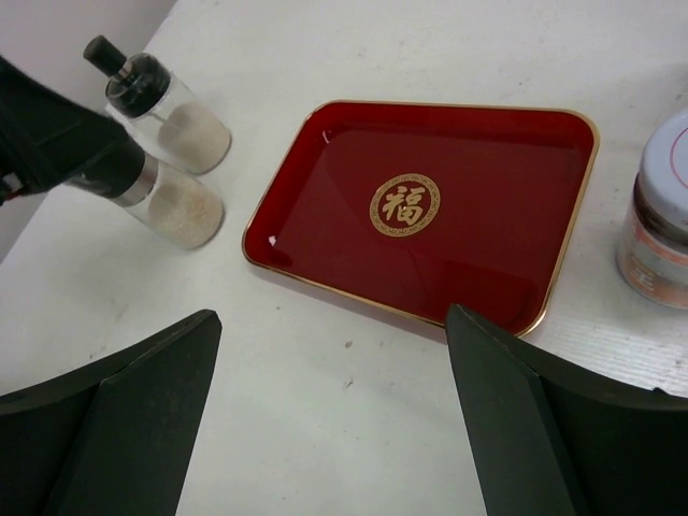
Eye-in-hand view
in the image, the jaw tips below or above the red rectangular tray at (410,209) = below
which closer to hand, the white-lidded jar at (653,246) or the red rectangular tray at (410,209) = the white-lidded jar
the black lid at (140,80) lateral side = left
